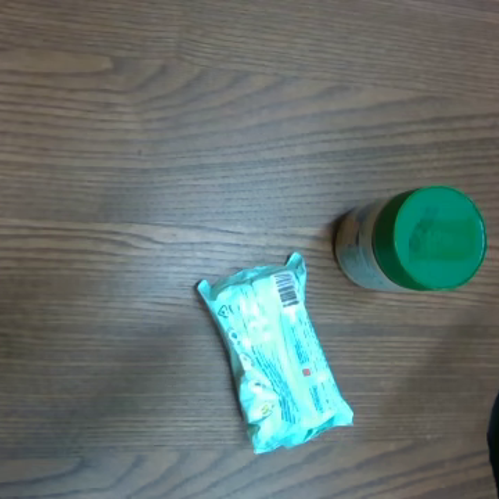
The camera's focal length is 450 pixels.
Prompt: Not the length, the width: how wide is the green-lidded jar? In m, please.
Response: Roughly 0.060 m

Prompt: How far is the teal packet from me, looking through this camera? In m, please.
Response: Roughly 0.309 m

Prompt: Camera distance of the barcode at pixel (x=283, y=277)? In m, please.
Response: Roughly 0.320 m

